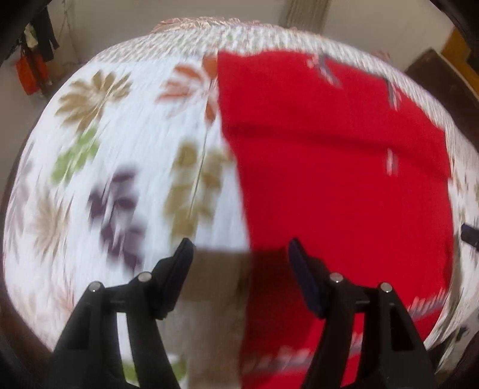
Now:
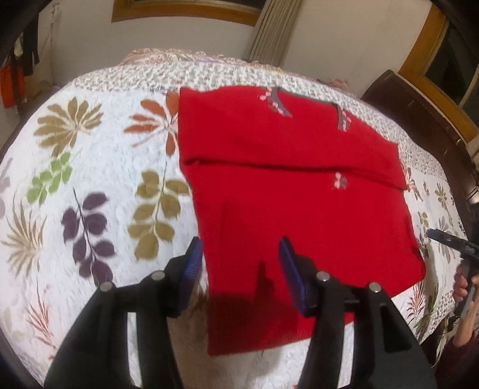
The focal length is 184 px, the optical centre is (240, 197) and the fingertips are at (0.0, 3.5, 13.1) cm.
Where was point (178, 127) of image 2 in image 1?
[218, 93]
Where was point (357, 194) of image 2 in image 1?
[405, 181]
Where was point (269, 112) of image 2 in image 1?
[317, 80]
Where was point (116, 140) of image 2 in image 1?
[147, 111]
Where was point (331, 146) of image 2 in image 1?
[382, 124]
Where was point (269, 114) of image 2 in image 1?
[317, 82]
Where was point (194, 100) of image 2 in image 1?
[234, 63]
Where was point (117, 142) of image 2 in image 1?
[148, 113]
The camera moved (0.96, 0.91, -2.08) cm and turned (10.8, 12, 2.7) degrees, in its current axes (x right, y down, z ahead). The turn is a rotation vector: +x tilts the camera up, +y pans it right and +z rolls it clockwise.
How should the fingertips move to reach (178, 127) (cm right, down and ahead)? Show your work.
Same point in image 1: (218, 93)
Lens distortion: too large to triangulate
Depth ≈ 22.1 cm
Right of the camera ≈ -8.2 cm
Down from the camera ≈ -9.2 cm
Offset = (right, down, depth) - fingertips = (-8.2, -9.2, 22.1) - (0.0, 3.5, 13.1) = (-8.2, -12.7, 9.0) cm
Would the fingertips close on that exact spot? no
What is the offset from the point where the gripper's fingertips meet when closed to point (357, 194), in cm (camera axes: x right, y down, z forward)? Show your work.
Same point in image 1: (405, 181)
Lens distortion: too large to triangulate
Depth ≈ 25.2 cm
Right of the camera ≈ 18.7 cm
Down from the camera ≈ -0.4 cm
Offset = (right, down, depth) - fingertips = (18.7, -0.4, 25.2) - (0.0, 3.5, 13.1) = (18.7, -3.9, 12.1) cm
Would the fingertips close on that exact spot? no
